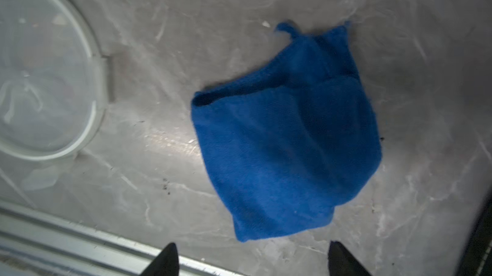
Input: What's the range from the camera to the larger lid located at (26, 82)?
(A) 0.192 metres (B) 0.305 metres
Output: A
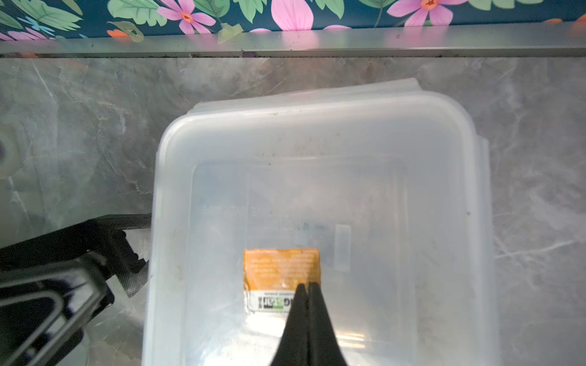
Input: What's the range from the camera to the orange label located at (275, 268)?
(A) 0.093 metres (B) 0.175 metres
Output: A
